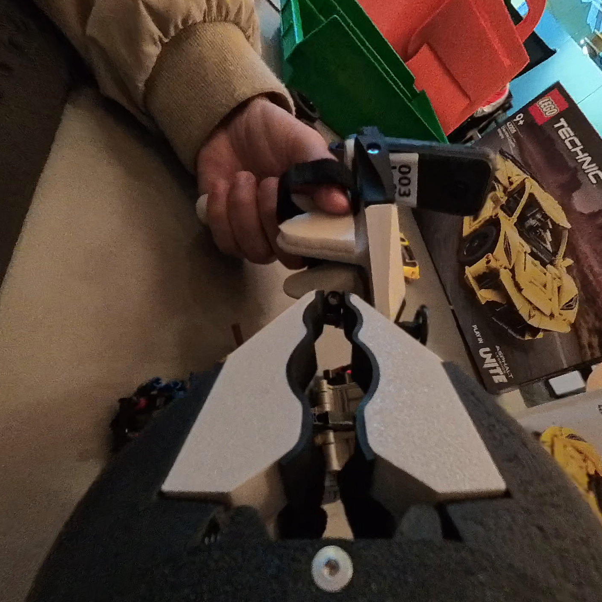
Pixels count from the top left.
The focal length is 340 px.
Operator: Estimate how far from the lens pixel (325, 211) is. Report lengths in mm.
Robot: 183 mm
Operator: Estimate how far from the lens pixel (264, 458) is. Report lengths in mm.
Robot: 68 mm
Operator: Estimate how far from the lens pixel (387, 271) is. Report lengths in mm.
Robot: 146 mm
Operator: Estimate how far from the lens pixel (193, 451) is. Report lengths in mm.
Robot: 71 mm
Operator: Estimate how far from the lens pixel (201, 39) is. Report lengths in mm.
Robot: 234 mm
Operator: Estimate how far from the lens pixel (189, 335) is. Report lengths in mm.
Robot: 213 mm
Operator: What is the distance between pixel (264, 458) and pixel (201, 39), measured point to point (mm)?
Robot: 257 mm
